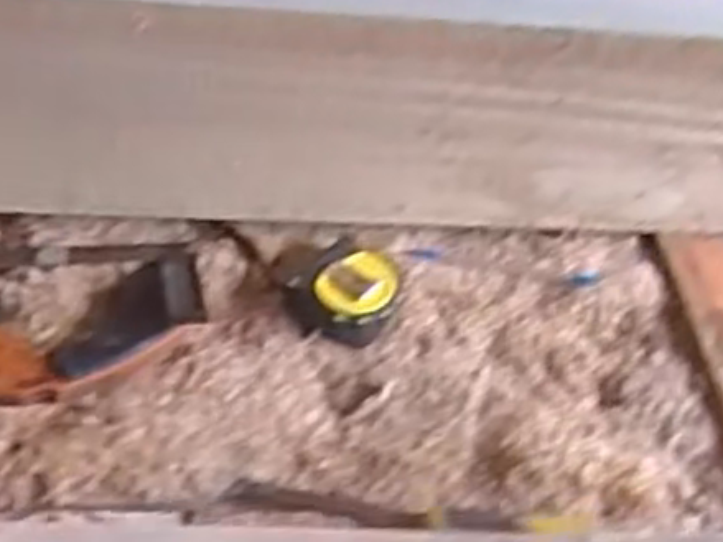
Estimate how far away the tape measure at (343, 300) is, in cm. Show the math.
Opposite edges: (282, 293), (401, 293)
Actual size ≈ 8.0 cm
Size in pixels = 401 - 282 = 119 px
Focal length ≈ 1160 px
Distance from the camera = focal length × actual size / size in pixels = 1160 × 8.0 / 119 = 78.0 cm
